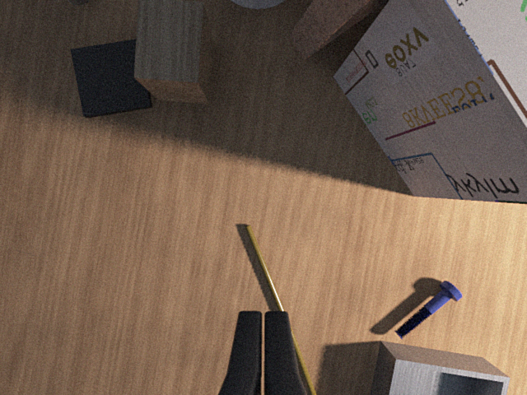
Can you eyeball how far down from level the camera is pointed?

87 deg

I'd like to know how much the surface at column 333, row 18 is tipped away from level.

90 deg

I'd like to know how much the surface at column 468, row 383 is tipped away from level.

0 deg

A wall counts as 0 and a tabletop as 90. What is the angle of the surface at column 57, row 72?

90 deg

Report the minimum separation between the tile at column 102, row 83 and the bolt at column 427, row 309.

23.7 centimeters

